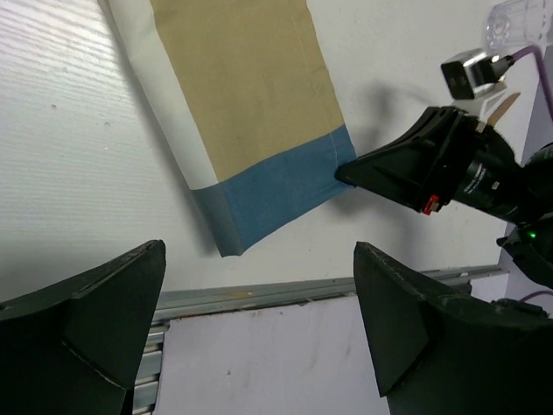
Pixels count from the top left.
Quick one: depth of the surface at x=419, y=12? Approximately 43.4 centimeters
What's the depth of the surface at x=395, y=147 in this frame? Approximately 33.1 centimeters
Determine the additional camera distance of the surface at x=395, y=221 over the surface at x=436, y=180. Approximately 16.2 centimeters
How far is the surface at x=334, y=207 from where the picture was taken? Approximately 40.5 centimeters
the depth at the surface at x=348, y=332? Approximately 45.9 centimeters
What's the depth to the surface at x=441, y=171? Approximately 32.0 centimeters
